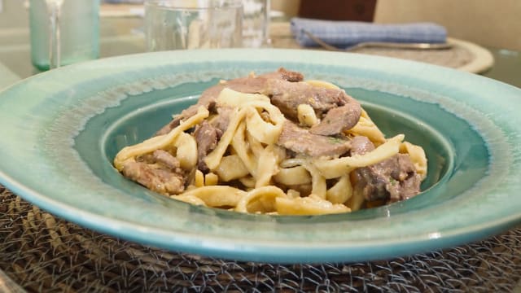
camera range to the woven placemat at pixel (439, 58) - 122.2 cm
the spot at (459, 27) or the spot at (200, 23) in front - the spot at (200, 23)
the folded napkin at pixel (364, 32) depth from viewpoint - 128.4 cm
the spot at (233, 72) observed depth - 96.3 cm
point-to-point distance the spot at (200, 23)–the folded napkin at pixel (364, 32) - 27.2 cm
